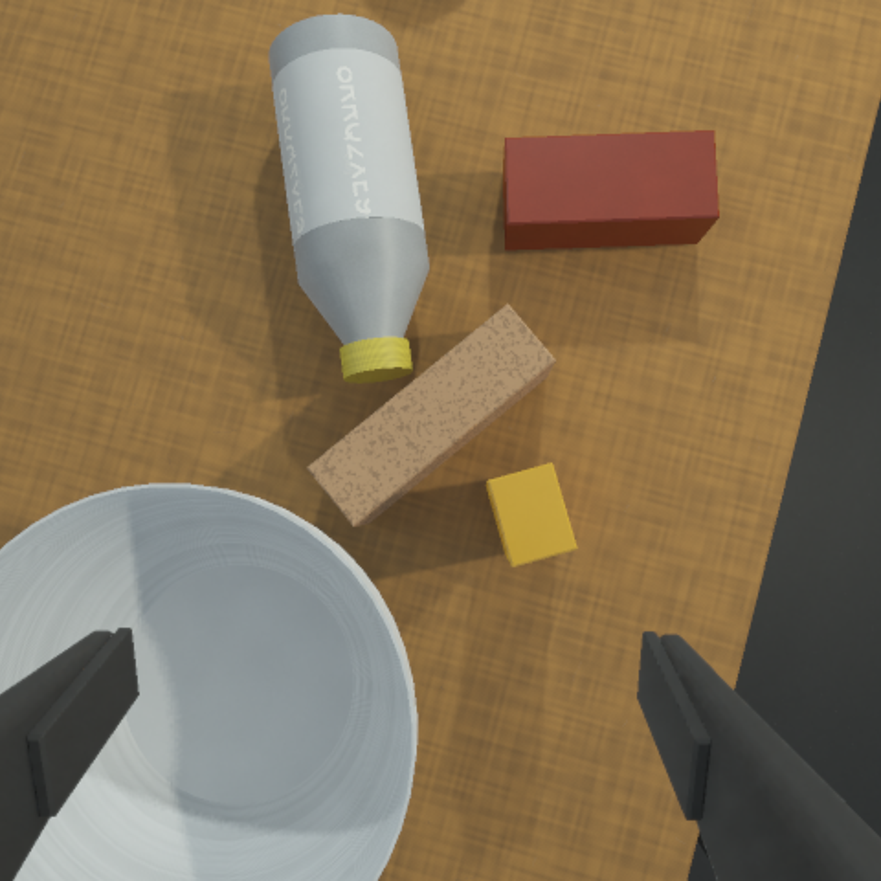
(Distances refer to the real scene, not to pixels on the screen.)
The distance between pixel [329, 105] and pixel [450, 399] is 13 cm.
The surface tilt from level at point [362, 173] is 16°.
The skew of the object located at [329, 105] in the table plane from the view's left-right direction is 82°.
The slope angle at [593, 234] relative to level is 90°.
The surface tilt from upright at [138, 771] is 41°.
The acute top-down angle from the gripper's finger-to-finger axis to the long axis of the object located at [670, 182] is 2°.
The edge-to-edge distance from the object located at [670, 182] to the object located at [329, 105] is 4 cm.
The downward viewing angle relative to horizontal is 84°.
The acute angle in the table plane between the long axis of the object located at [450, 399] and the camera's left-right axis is 39°.
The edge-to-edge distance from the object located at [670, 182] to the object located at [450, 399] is 4 cm.
